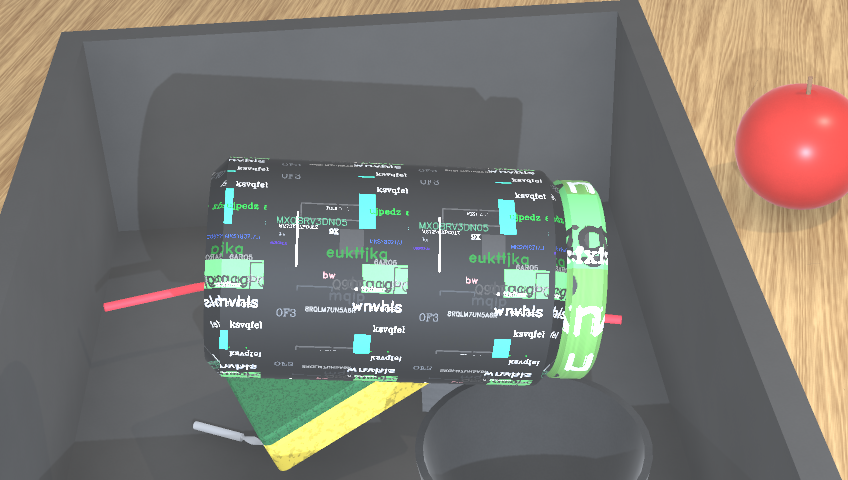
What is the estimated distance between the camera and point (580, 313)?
0.51 metres

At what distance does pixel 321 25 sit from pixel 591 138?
0.16 meters

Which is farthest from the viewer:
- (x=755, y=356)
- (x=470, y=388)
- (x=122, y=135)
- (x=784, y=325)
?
(x=122, y=135)

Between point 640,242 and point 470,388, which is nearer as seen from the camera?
point 470,388

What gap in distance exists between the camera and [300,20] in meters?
0.74

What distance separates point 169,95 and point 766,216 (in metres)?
0.33

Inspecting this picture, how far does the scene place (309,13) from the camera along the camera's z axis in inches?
40.36

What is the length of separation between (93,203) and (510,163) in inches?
8.83

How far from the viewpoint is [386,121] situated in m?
0.77

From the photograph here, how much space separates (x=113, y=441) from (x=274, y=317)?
190mm

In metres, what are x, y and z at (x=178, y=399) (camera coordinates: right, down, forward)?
(-0.116, 0.075, 0.678)

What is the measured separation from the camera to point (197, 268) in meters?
0.77

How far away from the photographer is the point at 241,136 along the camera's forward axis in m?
0.77

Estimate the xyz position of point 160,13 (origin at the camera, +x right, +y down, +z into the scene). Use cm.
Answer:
(-19.0, -16.3, 103.3)

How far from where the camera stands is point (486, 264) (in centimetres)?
50.5

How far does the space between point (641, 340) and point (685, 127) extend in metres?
0.12

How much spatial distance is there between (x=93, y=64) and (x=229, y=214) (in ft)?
0.89

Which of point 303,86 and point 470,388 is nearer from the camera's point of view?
point 470,388

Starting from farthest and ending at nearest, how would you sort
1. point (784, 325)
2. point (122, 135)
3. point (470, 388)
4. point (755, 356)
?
1. point (122, 135)
2. point (784, 325)
3. point (470, 388)
4. point (755, 356)

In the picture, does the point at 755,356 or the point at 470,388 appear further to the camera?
the point at 470,388

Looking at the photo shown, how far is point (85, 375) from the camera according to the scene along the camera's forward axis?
688mm

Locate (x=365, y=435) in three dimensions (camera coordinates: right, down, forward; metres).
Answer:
(-0.027, 0.089, 0.653)

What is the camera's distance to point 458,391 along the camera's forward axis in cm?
55.6
